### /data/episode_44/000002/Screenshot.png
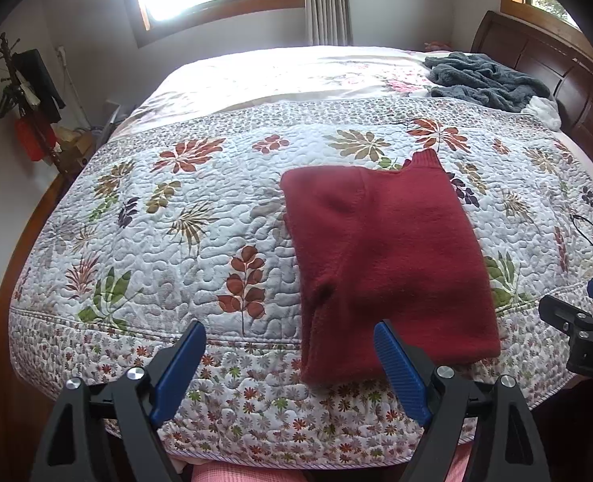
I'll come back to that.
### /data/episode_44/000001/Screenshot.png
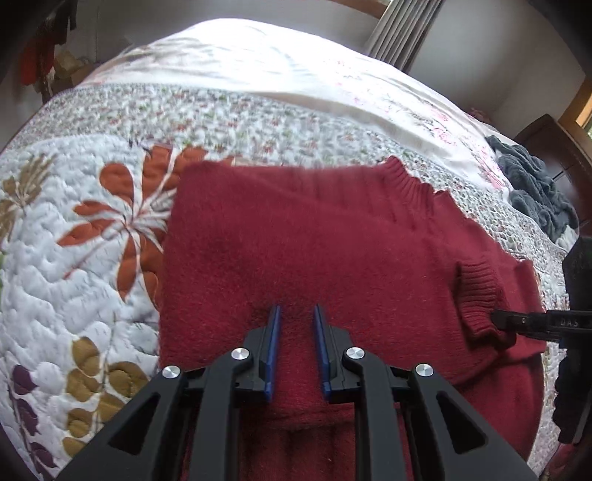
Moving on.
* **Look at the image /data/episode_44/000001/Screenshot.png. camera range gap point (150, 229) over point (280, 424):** 4.3 centimetres
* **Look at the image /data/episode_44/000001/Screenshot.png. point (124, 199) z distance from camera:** 13.1 centimetres
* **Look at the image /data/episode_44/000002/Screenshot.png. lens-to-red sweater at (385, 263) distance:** 24.6 centimetres
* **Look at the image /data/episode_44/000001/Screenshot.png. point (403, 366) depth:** 11.9 centimetres
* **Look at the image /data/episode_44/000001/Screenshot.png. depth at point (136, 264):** 11.7 centimetres
